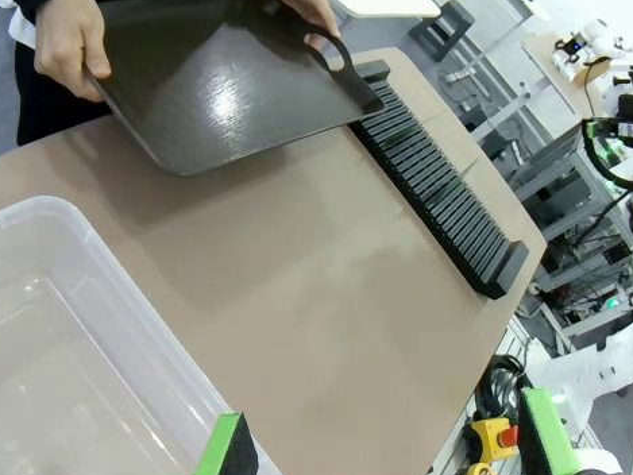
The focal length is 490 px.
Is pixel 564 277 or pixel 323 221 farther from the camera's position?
pixel 564 277

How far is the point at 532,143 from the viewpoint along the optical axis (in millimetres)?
3049

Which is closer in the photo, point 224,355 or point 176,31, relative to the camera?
point 224,355

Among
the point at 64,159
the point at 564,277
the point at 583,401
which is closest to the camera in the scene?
the point at 64,159

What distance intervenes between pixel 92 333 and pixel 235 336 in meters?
0.15

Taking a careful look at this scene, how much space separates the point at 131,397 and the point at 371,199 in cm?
48.2

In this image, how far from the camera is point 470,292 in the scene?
800 mm

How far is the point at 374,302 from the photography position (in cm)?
65.5

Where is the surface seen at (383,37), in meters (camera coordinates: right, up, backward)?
(0.428, 1.314, -3.000)

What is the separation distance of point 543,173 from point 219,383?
1.91 meters

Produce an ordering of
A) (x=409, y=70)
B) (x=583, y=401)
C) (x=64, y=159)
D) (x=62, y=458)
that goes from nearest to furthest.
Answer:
(x=62, y=458)
(x=64, y=159)
(x=583, y=401)
(x=409, y=70)

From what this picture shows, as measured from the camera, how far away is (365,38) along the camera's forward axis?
2815mm

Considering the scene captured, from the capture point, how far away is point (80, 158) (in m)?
0.50

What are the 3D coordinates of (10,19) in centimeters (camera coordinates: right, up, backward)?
(-123.3, 89.8, -156.5)

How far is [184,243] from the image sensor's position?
1.737 feet

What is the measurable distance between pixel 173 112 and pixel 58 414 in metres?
0.32

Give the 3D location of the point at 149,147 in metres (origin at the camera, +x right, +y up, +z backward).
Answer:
(-0.161, 0.088, -0.449)

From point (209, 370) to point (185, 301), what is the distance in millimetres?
76

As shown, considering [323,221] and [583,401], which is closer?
[323,221]

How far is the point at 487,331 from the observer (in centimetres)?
77.7

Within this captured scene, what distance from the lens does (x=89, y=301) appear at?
399 millimetres

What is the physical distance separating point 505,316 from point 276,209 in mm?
470

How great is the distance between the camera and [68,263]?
39.1 cm
